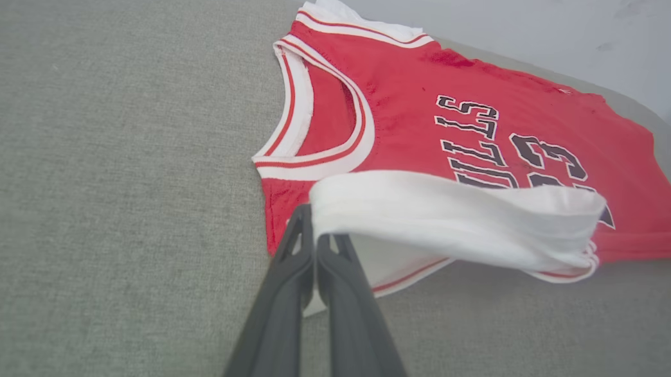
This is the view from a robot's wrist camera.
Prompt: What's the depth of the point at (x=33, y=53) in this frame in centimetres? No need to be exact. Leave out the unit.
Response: 22

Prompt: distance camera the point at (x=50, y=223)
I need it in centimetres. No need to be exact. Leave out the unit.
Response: 15

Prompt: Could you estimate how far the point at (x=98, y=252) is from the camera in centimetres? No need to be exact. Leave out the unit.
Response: 15

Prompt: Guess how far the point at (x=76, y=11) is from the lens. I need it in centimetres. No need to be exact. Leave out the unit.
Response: 27

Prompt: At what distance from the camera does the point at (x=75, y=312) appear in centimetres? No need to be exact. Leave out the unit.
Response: 14

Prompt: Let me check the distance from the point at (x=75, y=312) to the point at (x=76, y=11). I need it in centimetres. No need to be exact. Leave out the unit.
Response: 28

